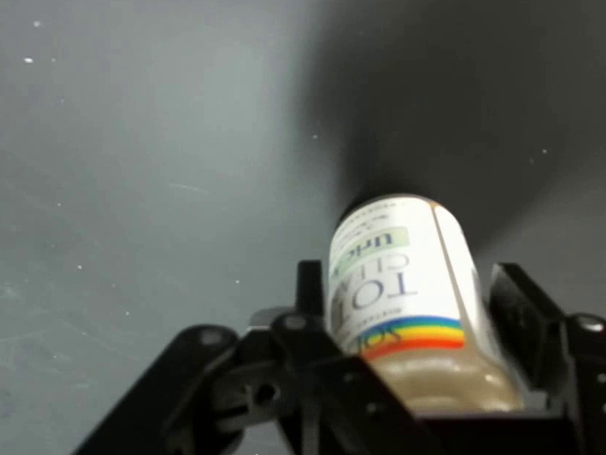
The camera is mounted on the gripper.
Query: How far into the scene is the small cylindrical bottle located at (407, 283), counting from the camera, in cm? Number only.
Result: 14.6
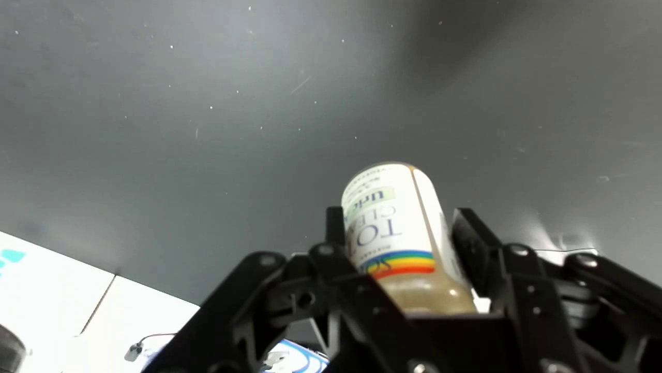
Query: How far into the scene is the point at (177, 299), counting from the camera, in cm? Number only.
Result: 56.5
